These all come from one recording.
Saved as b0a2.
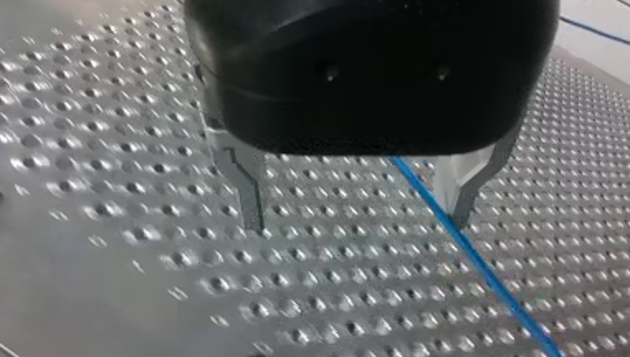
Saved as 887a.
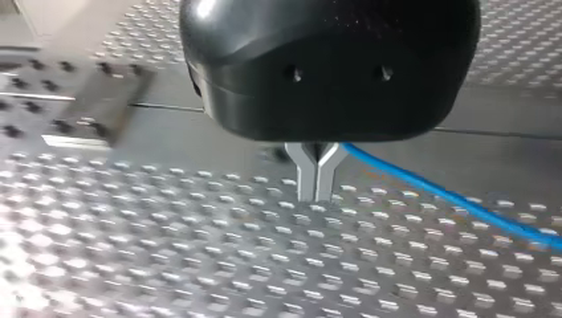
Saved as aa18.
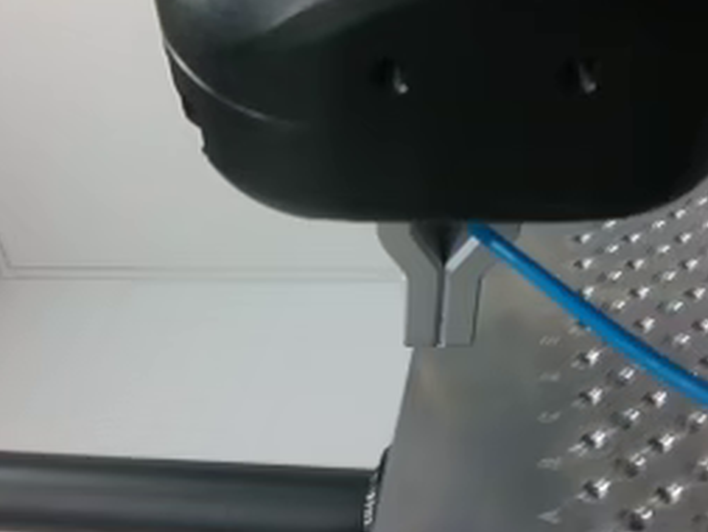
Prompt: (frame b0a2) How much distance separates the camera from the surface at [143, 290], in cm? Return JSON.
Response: {"value_cm": 20.1}

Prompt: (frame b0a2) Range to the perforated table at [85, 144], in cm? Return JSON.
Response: {"value_cm": 24.7}

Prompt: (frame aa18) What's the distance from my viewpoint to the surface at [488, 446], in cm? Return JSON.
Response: {"value_cm": 26.4}

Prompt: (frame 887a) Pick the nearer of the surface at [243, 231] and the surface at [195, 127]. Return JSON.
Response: {"value": "surface at [243, 231]"}

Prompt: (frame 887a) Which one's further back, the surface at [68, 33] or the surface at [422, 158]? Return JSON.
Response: {"value": "surface at [68, 33]"}

